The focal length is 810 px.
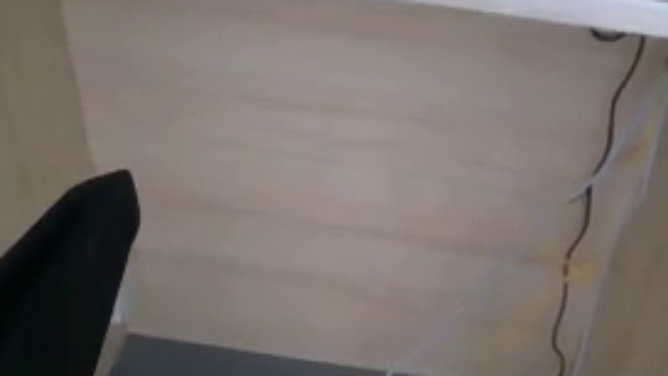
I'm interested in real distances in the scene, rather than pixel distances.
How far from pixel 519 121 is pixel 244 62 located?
0.315m

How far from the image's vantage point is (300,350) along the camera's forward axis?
48.08 inches

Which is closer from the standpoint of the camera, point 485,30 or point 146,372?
point 485,30

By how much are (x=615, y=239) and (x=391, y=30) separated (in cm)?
37.6

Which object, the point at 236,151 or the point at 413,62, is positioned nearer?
the point at 413,62

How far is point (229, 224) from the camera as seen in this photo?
3.532 ft

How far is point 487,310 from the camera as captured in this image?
3.593 ft

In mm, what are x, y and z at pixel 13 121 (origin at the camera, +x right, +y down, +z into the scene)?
(-327, -67, 860)

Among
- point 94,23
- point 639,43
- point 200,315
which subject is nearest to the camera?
point 639,43

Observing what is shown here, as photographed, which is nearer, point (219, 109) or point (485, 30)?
point (485, 30)

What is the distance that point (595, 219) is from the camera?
94.3 centimetres

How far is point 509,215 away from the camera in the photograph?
3.230 ft

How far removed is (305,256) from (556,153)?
36.7 centimetres

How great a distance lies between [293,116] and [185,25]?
157mm

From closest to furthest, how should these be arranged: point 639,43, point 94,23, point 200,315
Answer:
point 639,43 < point 94,23 < point 200,315

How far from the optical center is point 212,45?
2.971 ft

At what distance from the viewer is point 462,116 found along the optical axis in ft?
2.988

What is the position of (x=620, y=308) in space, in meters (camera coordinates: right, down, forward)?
(0.336, 0.141, 0.907)

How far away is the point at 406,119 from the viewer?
92.4 centimetres

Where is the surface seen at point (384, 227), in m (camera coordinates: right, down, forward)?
(0.069, 0.052, 1.036)

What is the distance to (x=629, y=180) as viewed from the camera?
0.896m

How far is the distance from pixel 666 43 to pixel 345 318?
1.928 feet

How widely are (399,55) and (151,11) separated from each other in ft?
0.892
